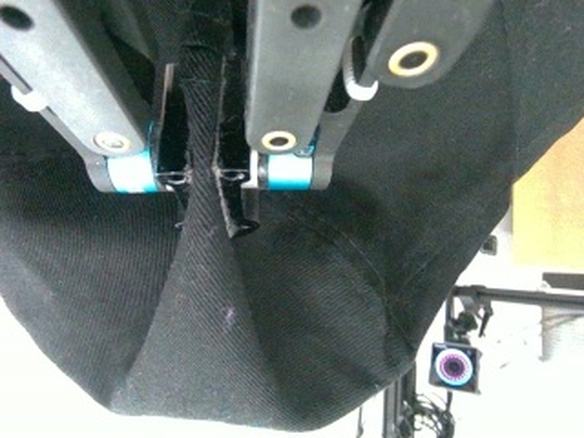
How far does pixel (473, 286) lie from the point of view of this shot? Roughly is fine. 4 feet
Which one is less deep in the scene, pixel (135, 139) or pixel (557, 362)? Pixel (135, 139)
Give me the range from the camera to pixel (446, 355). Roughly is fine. 4 feet
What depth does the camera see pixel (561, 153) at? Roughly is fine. 6 feet
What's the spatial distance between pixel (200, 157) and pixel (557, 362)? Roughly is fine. 11 feet
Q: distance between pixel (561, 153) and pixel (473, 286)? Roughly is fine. 3 feet
